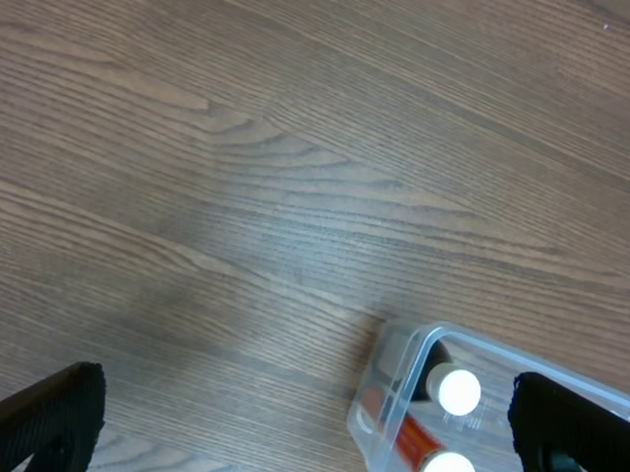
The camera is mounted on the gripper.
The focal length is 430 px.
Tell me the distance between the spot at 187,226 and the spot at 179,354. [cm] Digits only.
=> 10.7
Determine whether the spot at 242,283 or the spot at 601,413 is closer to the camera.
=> spot at 601,413
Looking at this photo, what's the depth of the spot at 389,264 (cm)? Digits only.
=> 39.1
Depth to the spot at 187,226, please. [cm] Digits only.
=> 35.3
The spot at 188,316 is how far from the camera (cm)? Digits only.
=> 35.1
